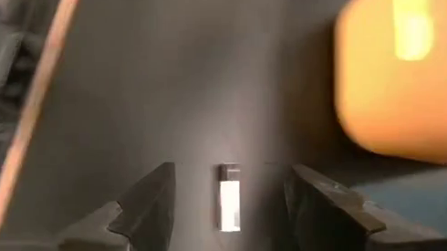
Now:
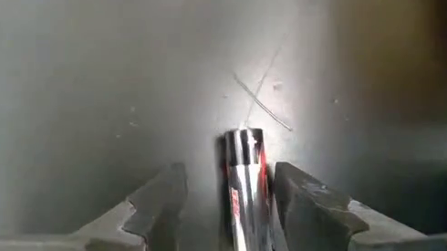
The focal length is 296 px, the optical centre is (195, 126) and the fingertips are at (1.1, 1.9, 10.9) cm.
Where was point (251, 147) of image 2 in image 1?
[236, 173]
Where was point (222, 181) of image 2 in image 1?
[214, 191]
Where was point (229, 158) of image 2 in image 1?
[222, 178]
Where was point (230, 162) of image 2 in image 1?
[223, 180]
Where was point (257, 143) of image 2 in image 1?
[239, 172]
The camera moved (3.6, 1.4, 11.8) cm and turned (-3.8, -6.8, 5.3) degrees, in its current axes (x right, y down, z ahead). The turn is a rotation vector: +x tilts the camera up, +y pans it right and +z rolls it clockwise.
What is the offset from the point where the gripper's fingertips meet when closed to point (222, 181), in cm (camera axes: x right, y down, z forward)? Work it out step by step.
Same point in image 1: (214, 191)
Lens distortion: small
With the camera's turn undone = (214, 191) rotated by (3.8, 6.8, -5.3) degrees = (254, 168)
Parallax in x = 254 − 222 = 32 px
Pixels from centre = 254 − 195 = 59 px
Depth = (focal length × move right − pixels from centre × move ahead) / parallax = (296 × 3.6 − 59 × 11.8) / 32 = (1065.6 − 696.2) / 32 = 369.4 / 32 = 11.5 cm
Right of the camera = (x − centre x) × depth / focal length = (222 − 195) × 11.5 / 296 = 1.0 cm
Down from the camera = (y − centre y) × depth / focal length = (181 − 126) × 11.5 / 296 = 2.1 cm
From the fingertips = (right, down, depth) − fingertips = (1.0, 2.1, 11.5) − (1.1, 1.9, 10.9) = (-0.1, 0.2, 0.6) cm
Between the fingers? maybe
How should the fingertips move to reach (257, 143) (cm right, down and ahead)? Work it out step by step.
Same point in image 1: (239, 172)
Lens distortion: small, but the point shifts too little to triangulate reliably
Estimated depth ≈ 10.5 cm
Right of the camera = (x − centre x) × depth / focal length = (257 − 195) × 10.5 / 296 = 2.2 cm
Down from the camera = (y − centre y) × depth / focal length = (143 − 126) × 10.5 / 296 = 0.6 cm
From the fingertips = (right, down, depth) − fingertips = (2.2, 0.6, 10.5) − (1.1, 1.9, 10.9) = (1.1, -1.3, -0.4) cm
Between the fingers? maybe
